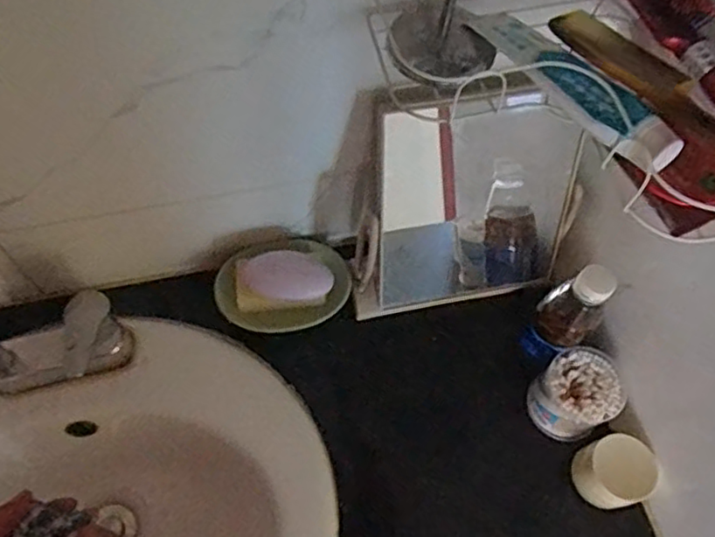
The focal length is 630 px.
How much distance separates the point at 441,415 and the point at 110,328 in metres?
0.358

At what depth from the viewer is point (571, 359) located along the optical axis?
2.135 feet

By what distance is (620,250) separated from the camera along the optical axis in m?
0.628

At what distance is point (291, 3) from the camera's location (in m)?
0.443

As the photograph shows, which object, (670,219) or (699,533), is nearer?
(670,219)

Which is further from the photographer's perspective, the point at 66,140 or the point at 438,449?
the point at 438,449

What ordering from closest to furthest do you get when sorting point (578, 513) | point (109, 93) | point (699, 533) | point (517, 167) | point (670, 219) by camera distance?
point (670, 219)
point (109, 93)
point (699, 533)
point (578, 513)
point (517, 167)

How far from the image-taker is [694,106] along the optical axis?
40.5cm

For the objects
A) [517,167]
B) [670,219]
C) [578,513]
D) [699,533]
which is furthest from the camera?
[517,167]

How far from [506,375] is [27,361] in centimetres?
50.4

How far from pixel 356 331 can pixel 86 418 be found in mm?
309

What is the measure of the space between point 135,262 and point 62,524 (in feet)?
0.958

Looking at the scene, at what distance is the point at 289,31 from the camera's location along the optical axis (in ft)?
1.529

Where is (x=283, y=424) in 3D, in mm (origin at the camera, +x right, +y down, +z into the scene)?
(-79, 166, 675)

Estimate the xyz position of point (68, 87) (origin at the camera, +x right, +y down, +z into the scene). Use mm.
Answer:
(-223, -140, 475)

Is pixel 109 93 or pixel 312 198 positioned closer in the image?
pixel 109 93

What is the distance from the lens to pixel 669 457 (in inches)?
24.25

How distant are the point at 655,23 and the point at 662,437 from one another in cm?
39.1

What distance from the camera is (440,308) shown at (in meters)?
0.740

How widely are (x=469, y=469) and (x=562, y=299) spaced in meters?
0.202

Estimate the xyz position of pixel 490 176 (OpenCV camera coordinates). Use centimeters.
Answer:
(15.4, -10.7, 73.5)

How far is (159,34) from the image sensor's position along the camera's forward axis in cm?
45.3

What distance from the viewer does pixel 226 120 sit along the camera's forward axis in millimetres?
541
